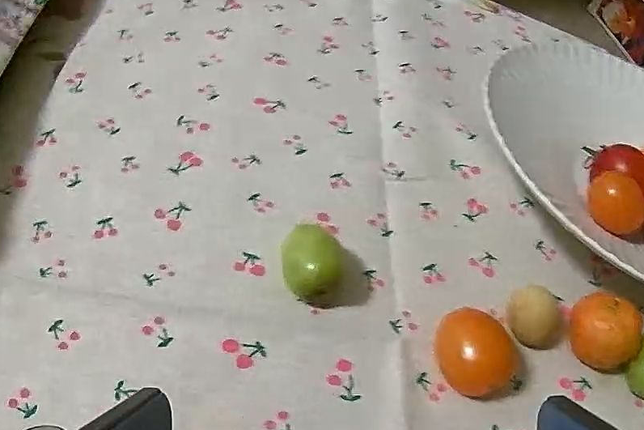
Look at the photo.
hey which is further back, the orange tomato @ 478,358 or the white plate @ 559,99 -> the white plate
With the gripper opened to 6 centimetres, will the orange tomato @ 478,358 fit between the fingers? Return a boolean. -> true
